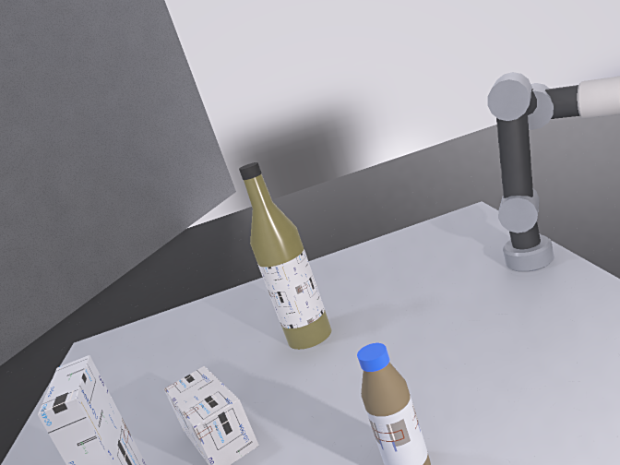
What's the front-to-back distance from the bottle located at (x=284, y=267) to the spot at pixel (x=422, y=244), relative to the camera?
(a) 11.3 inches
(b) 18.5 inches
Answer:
a
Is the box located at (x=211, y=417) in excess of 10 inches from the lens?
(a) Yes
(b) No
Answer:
a
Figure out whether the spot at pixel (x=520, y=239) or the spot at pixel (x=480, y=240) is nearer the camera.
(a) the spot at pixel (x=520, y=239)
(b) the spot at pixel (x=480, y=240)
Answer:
a
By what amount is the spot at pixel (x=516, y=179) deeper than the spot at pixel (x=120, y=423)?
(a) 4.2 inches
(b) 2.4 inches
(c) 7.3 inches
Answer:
c
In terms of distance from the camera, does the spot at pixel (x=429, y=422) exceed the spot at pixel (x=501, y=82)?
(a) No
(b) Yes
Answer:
a
